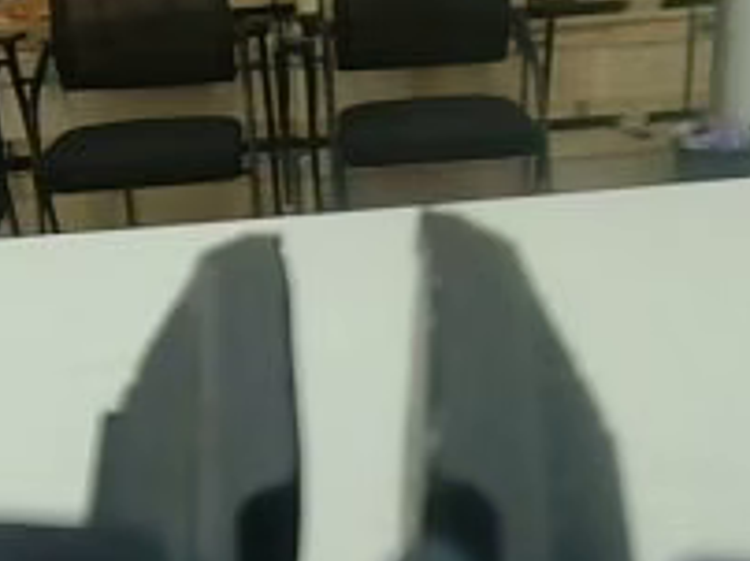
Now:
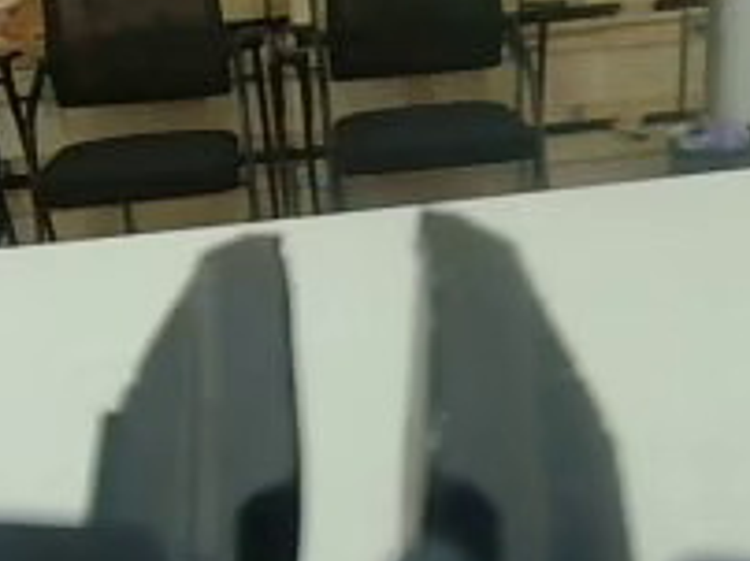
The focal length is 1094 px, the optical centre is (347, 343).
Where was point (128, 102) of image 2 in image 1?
[131, 86]
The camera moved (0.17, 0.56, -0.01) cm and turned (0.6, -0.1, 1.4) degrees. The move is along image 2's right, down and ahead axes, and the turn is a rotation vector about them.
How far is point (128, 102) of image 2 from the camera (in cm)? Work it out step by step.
Match in image 1: (131, 86)
Lens distortion: small
Without the rotation = (131, 86) rotated by (-0.6, 0.1, -1.4) degrees = (127, 103)
Shift in x = 127 - 128 = -1 px, too small to triangulate
Depth by eye: about 242.9 cm
